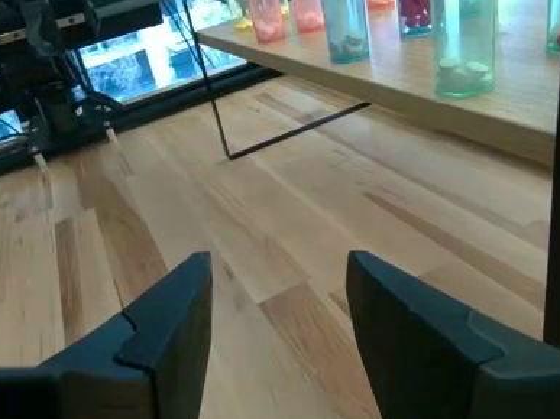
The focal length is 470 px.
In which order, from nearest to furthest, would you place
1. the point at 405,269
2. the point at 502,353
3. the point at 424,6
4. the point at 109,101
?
the point at 502,353, the point at 424,6, the point at 405,269, the point at 109,101

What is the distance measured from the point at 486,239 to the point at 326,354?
149 mm

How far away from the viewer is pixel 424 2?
0.880 ft

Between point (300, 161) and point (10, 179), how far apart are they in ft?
1.350

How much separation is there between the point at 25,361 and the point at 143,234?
151mm

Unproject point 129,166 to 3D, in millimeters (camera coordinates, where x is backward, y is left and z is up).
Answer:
(-576, 190, 54)

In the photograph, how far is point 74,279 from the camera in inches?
15.42

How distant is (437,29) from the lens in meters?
0.189

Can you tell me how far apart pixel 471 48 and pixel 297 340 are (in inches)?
7.61

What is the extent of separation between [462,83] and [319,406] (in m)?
0.176

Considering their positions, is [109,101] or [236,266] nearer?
[236,266]

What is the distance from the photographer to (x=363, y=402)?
9.99 inches

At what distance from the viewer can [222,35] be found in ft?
1.364

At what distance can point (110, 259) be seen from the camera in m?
0.407

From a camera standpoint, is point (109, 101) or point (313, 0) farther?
point (109, 101)

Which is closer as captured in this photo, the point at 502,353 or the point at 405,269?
the point at 502,353

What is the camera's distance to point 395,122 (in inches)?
21.27

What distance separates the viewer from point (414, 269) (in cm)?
33.2

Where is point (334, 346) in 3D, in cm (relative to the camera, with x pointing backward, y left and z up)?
(-28.8, -3.2, -8.2)

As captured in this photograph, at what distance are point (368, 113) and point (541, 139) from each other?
42.7cm

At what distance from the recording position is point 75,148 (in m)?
0.670

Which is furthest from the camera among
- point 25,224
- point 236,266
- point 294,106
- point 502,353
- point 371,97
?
point 294,106

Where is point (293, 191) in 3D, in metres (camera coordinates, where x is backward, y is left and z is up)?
(-0.450, -0.012, 0.018)
